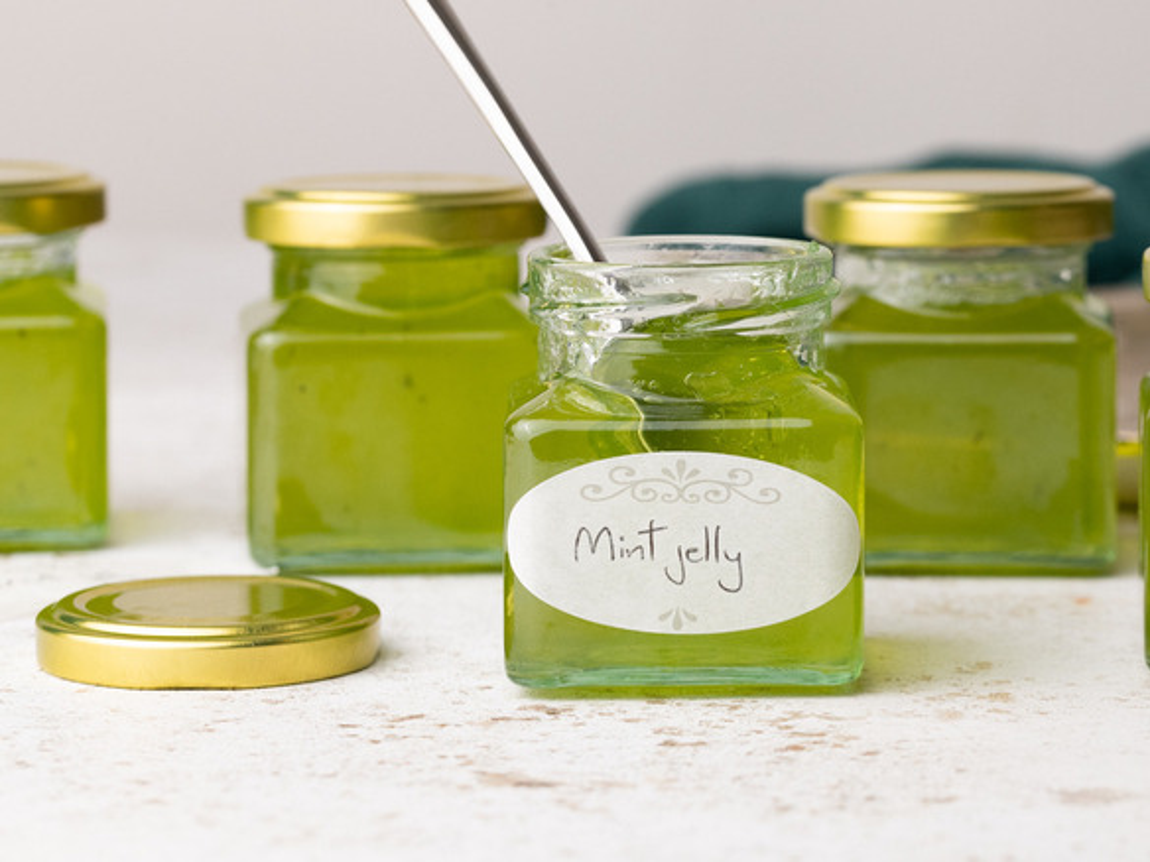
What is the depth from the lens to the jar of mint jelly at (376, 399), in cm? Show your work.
Edge pixels: (393, 174), (393, 572)
Physical span across the line of sight ≈ 6.4 cm
Apparent span = 572 − 174 = 398 px
Focal length ≈ 4510 px
Distance = focal length × physical span / apparent span = 4510 × 6.4 / 398 = 72.5 cm
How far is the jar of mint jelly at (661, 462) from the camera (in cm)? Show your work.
Edge pixels: (681, 238), (681, 689)
Physical span across the line of sight ≈ 6.4 cm
Apparent span = 689 − 238 = 451 px
Distance = focal length × physical span / apparent span = 4510 × 6.4 / 451 = 64.0 cm
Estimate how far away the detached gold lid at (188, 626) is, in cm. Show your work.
Edge pixels: (36, 632), (381, 632)
Physical span across the line of sight ≈ 5.1 cm
Apparent span = 381 − 36 = 345 px
Distance = focal length × physical span / apparent span = 4510 × 5.1 / 345 = 66.7 cm
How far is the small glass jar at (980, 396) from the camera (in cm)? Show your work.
Edge pixels: (959, 170), (959, 571)
Physical span across the line of sight ≈ 6.5 cm
Apparent span = 571 − 170 = 401 px
Distance = focal length × physical span / apparent span = 4510 × 6.5 / 401 = 73.1 cm
